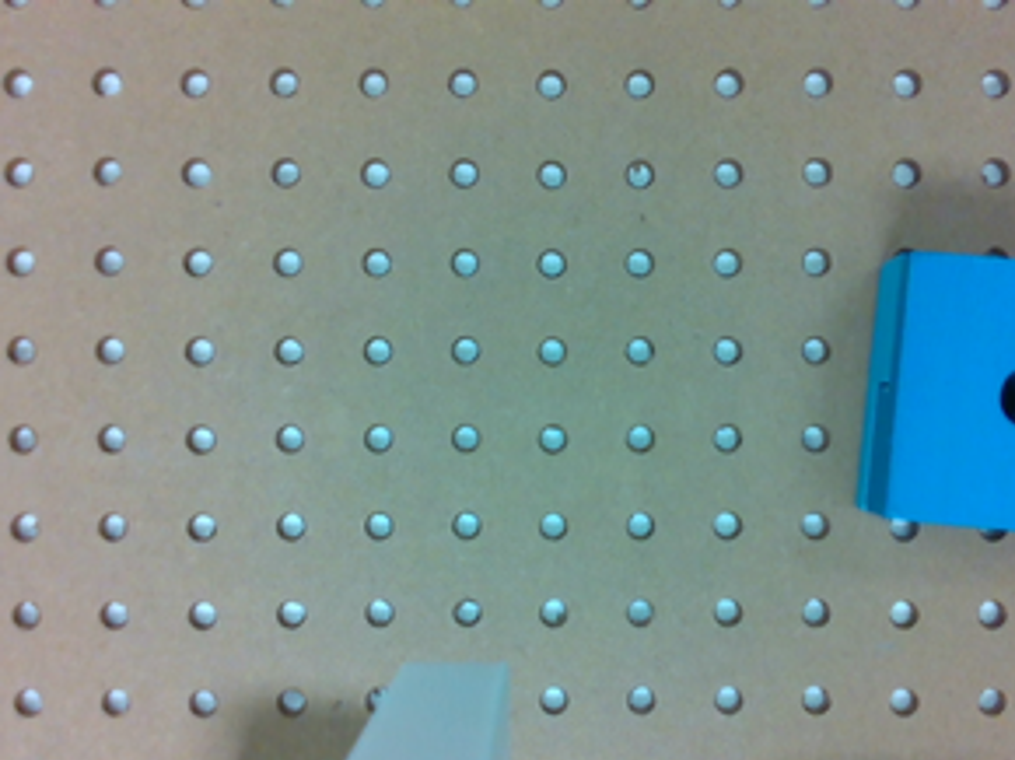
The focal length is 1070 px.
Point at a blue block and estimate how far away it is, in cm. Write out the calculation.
Location: (992, 380)
Endpoints: (987, 528), (1009, 259)
Apparent size = √((1009 − 987)² + (528 − 259)²) = 270 px
Real size ≈ 7.0 cm
Distance = focal length × real size / apparent size = 1070 × 7.0 / 270 = 27.7 cm
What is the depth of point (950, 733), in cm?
31.3
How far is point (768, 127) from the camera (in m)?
0.31
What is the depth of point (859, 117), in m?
0.31
